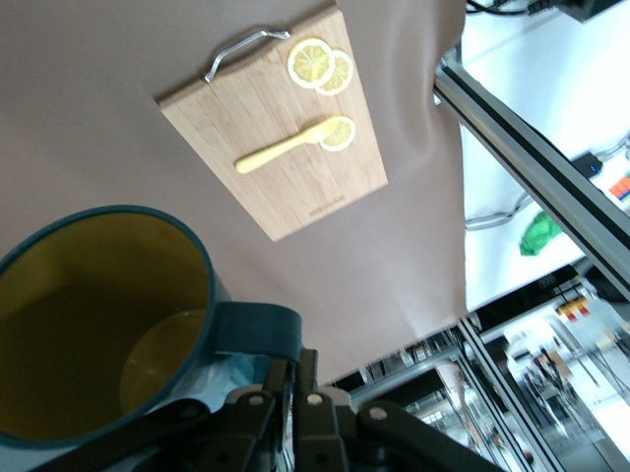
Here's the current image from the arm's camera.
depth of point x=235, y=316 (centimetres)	14
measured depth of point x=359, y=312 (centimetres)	114
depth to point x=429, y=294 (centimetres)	123
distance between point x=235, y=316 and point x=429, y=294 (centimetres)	117
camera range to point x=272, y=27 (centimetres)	43
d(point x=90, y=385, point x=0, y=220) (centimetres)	46
